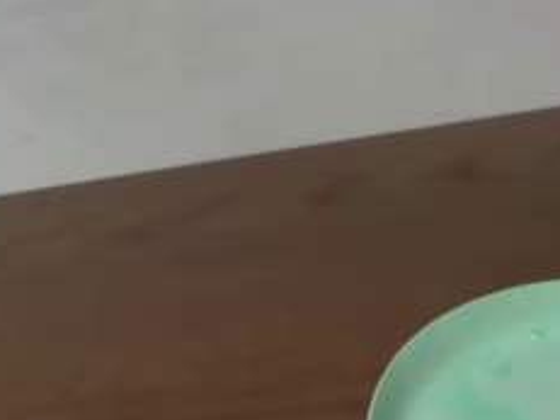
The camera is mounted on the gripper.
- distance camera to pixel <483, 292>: 418mm
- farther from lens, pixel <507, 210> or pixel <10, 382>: pixel <507, 210>
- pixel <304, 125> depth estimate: 610mm
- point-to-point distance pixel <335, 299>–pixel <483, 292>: 76mm
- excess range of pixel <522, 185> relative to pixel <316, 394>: 148mm
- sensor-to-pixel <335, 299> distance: 430mm
